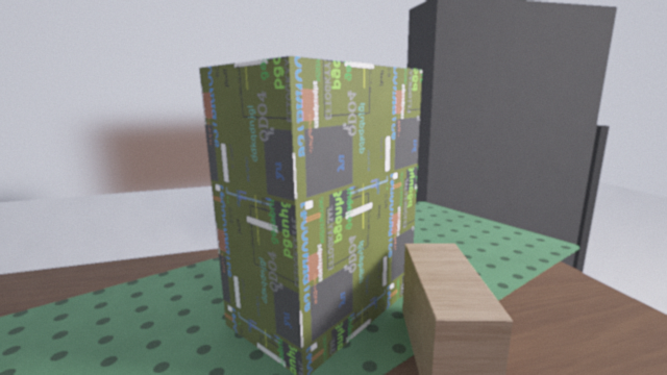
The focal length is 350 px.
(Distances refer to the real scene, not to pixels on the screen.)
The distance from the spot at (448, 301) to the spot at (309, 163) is 13.1 centimeters.
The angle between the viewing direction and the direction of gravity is 76 degrees.
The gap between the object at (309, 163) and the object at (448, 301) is 1.3 centimeters.
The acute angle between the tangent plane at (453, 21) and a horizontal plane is 90 degrees.
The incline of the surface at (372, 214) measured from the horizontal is 90 degrees.
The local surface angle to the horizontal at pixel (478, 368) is 90 degrees.
